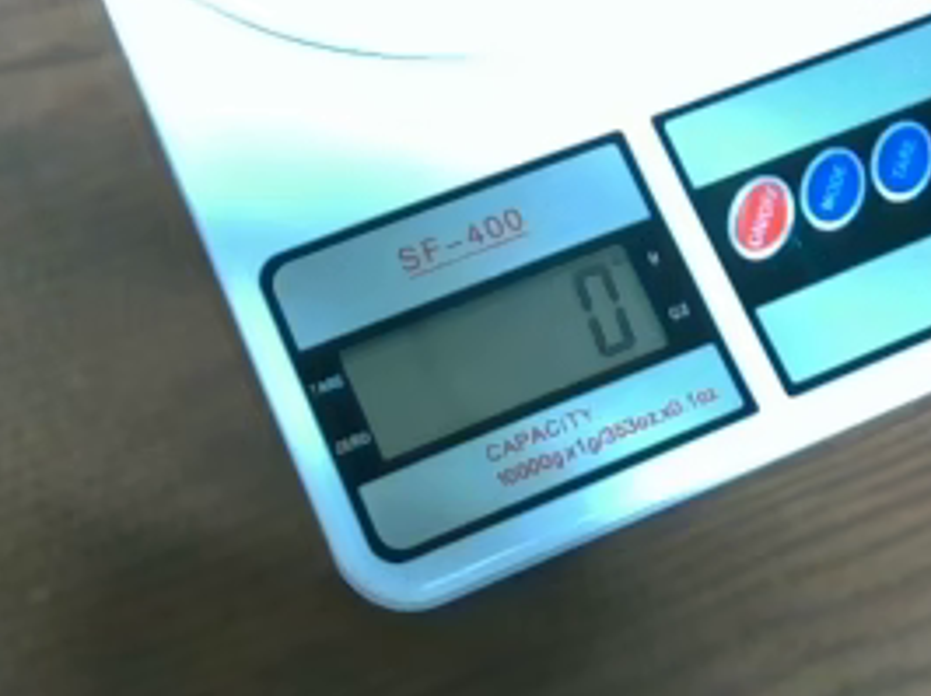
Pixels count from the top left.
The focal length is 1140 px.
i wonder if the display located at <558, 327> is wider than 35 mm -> no
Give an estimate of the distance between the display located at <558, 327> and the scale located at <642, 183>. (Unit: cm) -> 3 cm
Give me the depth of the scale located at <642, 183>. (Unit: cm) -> 20 cm
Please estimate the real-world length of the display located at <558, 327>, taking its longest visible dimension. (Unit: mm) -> 51 mm
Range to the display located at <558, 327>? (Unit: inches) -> 8 in
